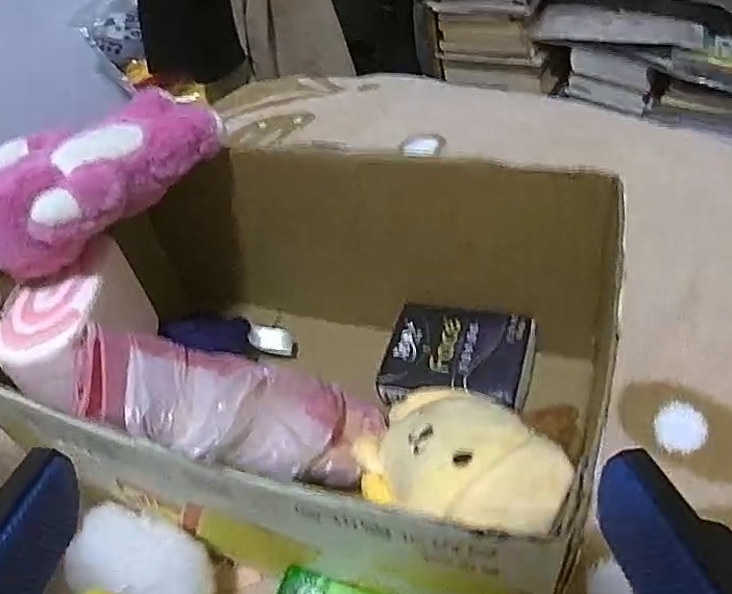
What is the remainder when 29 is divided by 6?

The remainder is 5

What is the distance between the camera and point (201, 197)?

30.5 cm

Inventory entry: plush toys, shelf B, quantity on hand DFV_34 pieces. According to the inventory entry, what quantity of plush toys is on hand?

The quantity on hand is DFV_34 pieces.

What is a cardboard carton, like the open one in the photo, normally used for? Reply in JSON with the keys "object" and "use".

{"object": "cardboard carton", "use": "storing or shipping items"}

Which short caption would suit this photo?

Soft toys in an open carton

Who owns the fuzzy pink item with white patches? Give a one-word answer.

Unknown

